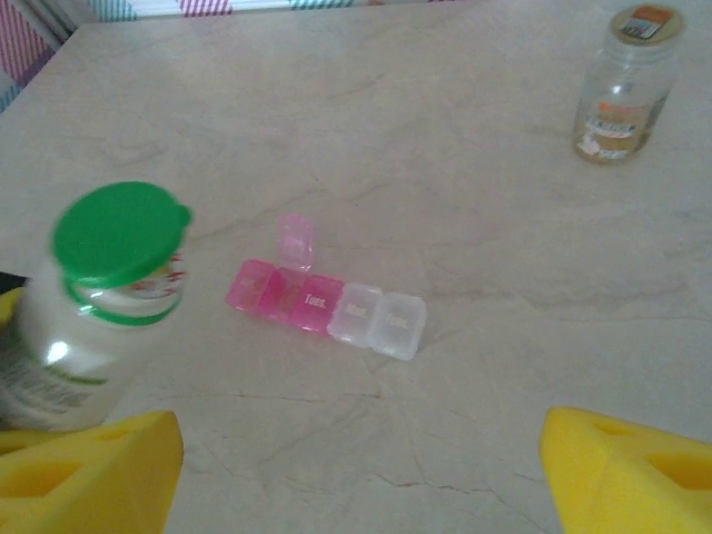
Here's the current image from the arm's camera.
If the image were flipped top to bottom before planning, on which side, right or left, would the bottle at (100, 300) appear?
left
In the camera's view, would moving the gripper a little to the left bring it sideways nearer to the bottle at (100, 300)?
yes
